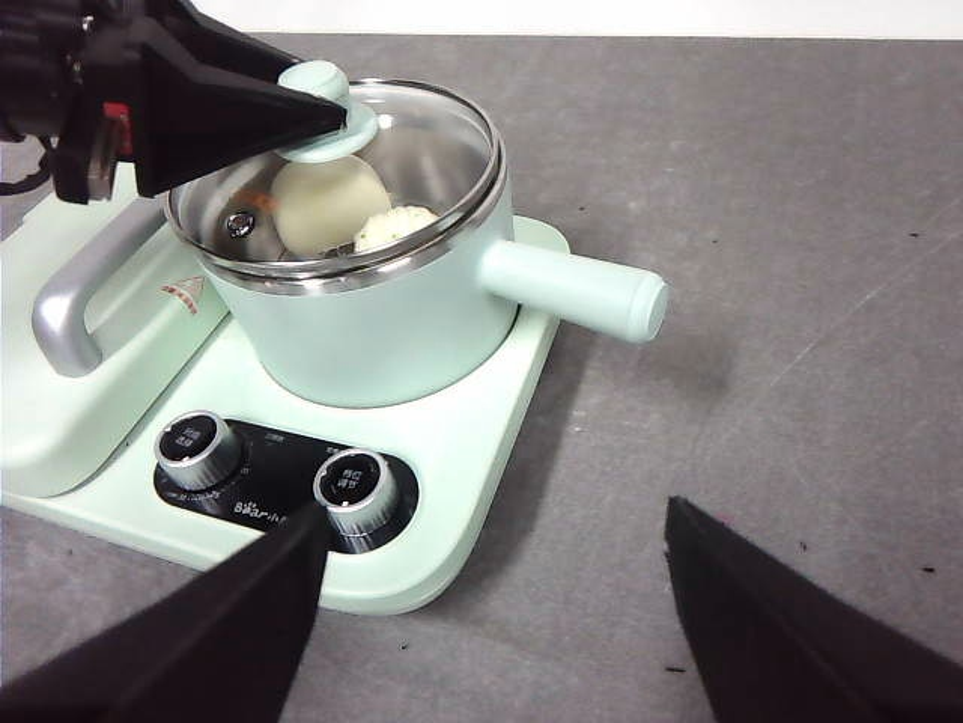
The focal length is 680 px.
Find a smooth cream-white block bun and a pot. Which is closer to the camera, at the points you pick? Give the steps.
Smooth cream-white block bun: pixel (325, 202), depth ≈ 35.8 cm
Pot: pixel (382, 324), depth ≈ 29.9 cm
Depths: 29.9 < 35.8
Closer to the camera: pot
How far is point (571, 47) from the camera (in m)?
0.696
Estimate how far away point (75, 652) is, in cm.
7.5
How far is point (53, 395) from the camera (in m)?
0.324
